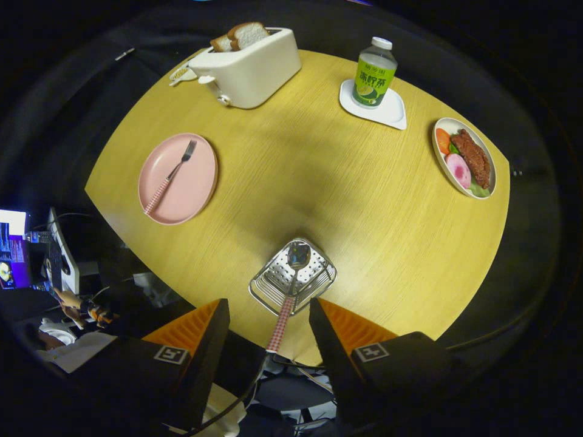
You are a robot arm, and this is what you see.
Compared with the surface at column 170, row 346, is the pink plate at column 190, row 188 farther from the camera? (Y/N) Y
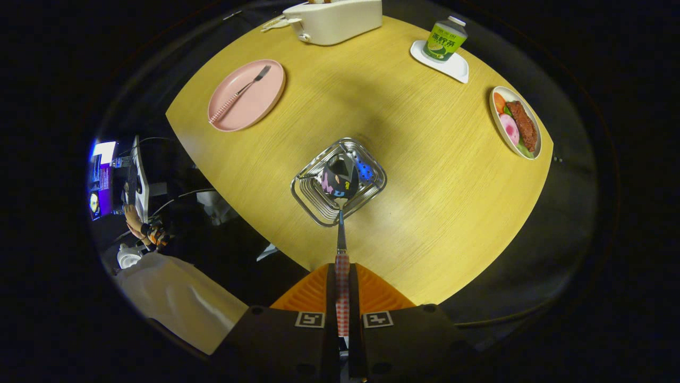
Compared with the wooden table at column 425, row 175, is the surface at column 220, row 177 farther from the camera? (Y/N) Y
